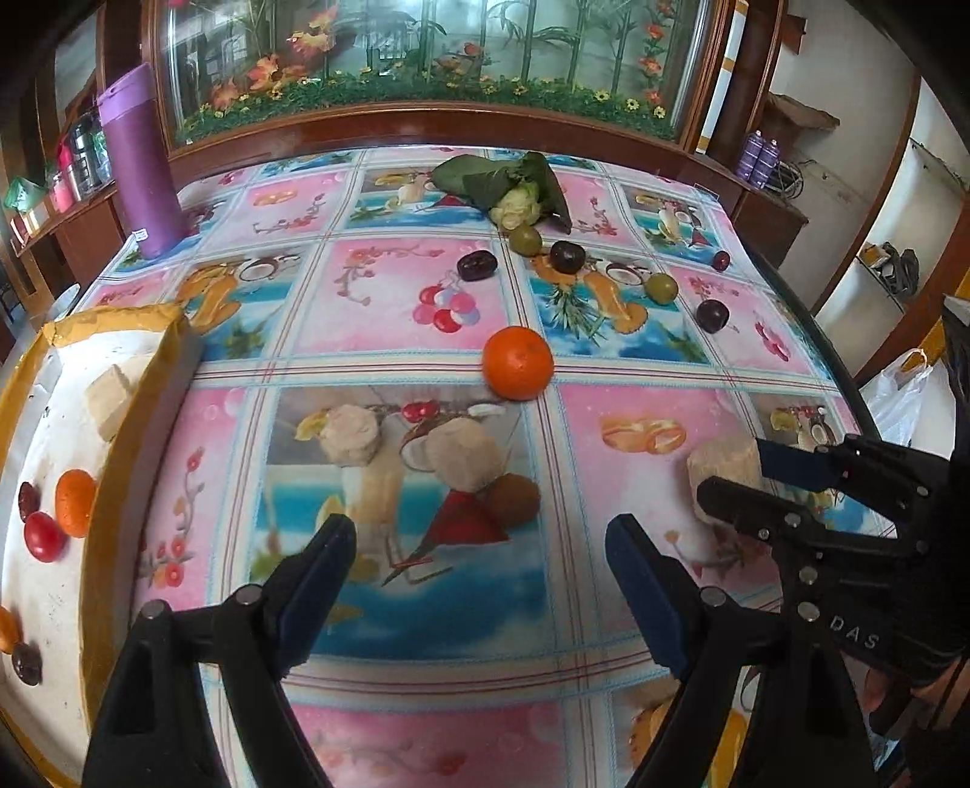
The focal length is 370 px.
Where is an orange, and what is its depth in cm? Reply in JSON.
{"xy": [518, 362], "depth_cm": 16.5}
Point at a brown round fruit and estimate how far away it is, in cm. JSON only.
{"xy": [515, 499], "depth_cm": 15.6}
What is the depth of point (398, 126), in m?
0.827
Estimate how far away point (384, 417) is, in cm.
17.2
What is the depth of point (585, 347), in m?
0.213
